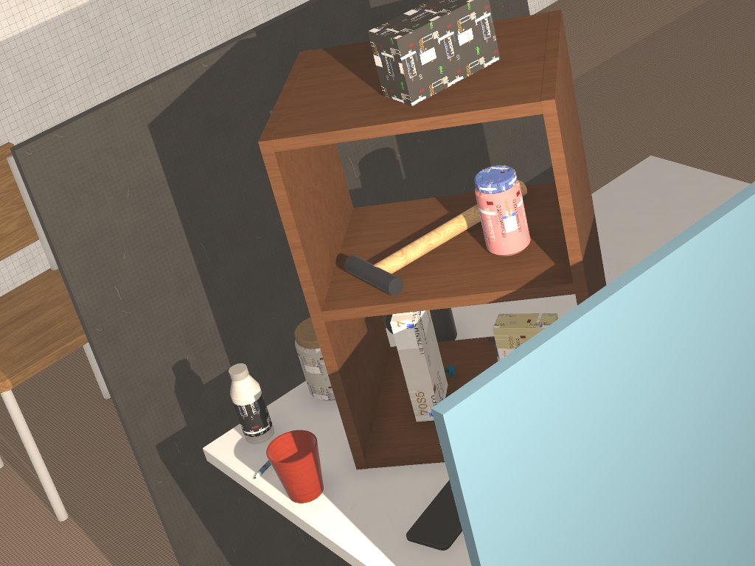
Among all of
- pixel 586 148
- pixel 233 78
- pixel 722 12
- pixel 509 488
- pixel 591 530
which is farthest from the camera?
pixel 722 12

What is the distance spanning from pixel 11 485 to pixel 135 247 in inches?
65.21

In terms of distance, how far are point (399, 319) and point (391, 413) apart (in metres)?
0.20

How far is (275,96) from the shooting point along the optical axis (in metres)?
2.50

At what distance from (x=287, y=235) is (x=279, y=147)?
13.7 centimetres

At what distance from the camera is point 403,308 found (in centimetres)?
192.9

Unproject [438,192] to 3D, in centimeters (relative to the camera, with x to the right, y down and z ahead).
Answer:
(12.6, -18.6, 282.2)

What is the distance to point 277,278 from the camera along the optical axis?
2.62 m

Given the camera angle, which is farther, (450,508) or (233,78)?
(233,78)

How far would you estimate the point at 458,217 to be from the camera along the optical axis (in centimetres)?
204.1

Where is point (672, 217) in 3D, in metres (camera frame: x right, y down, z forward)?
(0.545, -0.122, 2.524)

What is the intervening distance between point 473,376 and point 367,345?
0.18 m

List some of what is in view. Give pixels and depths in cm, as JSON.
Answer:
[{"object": "jar", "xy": [501, 211], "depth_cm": 192.1}, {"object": "hammer", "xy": [412, 252], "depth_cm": 199.7}]

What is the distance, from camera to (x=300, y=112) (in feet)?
6.13

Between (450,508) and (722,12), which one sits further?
(722,12)

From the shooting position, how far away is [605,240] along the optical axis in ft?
8.23

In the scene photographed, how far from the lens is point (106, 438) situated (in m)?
3.90

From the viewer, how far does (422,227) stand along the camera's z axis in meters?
2.09
